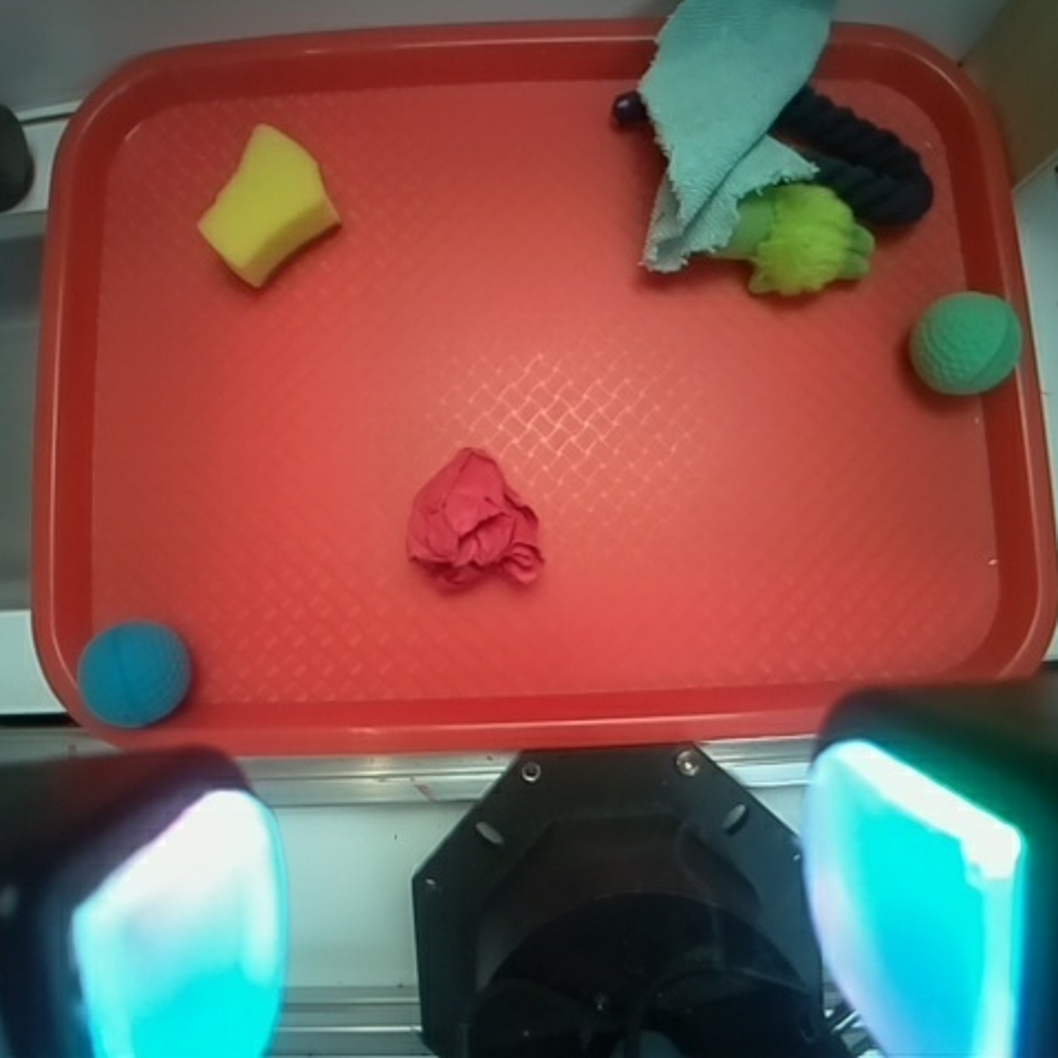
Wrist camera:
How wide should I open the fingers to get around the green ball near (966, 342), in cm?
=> Looks like 4 cm.
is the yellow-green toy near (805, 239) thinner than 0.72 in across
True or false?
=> false
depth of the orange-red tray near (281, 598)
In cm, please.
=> The orange-red tray near (281, 598) sits about 29 cm away.
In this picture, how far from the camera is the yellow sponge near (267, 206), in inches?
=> Maybe 11 in.
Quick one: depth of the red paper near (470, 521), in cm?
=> Somewhere near 25 cm.
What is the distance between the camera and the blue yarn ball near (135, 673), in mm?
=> 259 mm or so.
